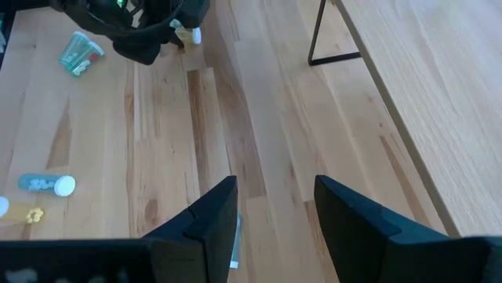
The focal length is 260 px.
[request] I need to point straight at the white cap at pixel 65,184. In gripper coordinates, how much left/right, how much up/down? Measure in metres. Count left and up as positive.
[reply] 0.264, -0.114
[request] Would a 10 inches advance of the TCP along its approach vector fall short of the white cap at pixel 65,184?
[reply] nope
